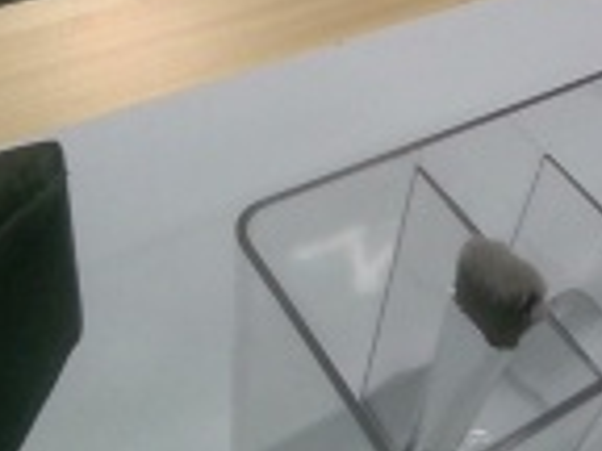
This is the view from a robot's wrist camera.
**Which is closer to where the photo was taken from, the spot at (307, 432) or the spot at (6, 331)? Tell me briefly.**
The spot at (6, 331), I think.

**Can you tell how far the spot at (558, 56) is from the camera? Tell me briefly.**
Roughly 36.4 cm.

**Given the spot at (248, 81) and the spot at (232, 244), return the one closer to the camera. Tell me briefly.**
The spot at (232, 244) is nearer.

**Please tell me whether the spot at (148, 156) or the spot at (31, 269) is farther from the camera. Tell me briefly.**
That's the spot at (148, 156).

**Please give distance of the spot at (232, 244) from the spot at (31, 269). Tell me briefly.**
Estimated: 20.1 cm.

